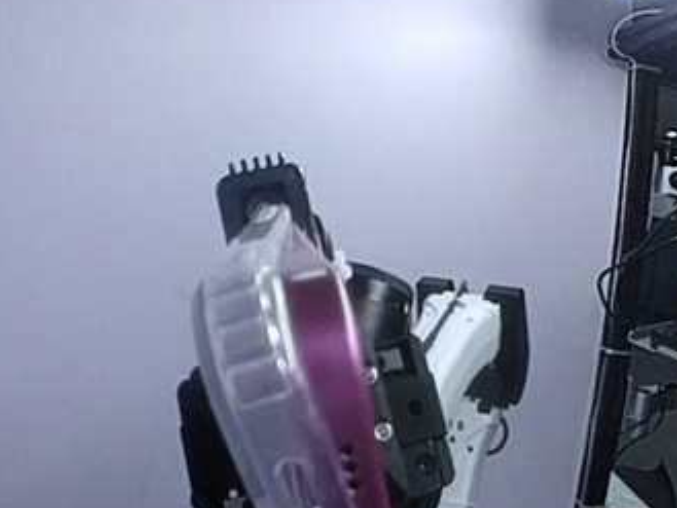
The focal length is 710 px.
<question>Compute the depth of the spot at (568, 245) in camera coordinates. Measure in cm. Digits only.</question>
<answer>79.9</answer>
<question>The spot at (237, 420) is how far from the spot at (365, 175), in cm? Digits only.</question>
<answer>71.3</answer>
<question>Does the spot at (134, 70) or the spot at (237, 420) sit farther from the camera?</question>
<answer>spot at (134, 70)</answer>
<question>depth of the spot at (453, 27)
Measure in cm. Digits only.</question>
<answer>77.2</answer>
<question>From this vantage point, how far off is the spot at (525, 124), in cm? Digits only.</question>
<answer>78.4</answer>
